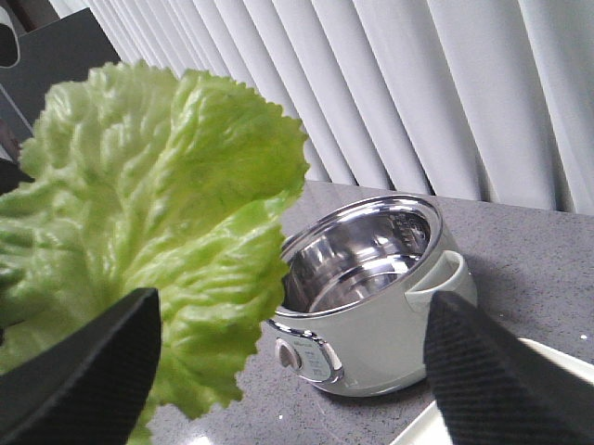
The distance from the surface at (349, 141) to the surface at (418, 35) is 345 millimeters.
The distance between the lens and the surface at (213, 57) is 1246 millimeters.
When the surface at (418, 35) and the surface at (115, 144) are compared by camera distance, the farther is the surface at (418, 35).
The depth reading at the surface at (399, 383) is 480 millimeters.
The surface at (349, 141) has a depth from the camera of 1033 millimeters.
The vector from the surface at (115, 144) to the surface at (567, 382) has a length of 153 millimeters.
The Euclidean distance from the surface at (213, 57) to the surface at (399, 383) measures 1023 millimeters.
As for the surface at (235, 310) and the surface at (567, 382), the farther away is the surface at (235, 310).
